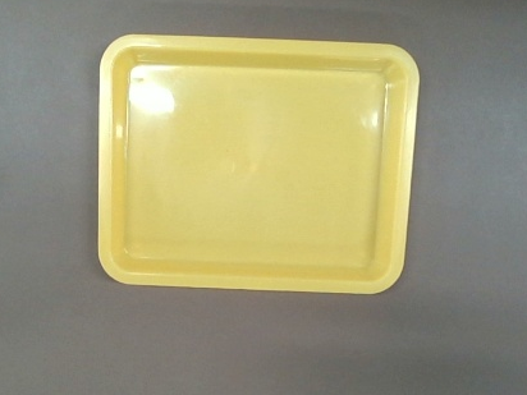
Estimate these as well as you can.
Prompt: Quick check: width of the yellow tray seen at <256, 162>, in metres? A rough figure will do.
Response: Close to 0.34 m.

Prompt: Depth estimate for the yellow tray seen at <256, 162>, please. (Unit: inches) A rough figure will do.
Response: It's 22 in away.

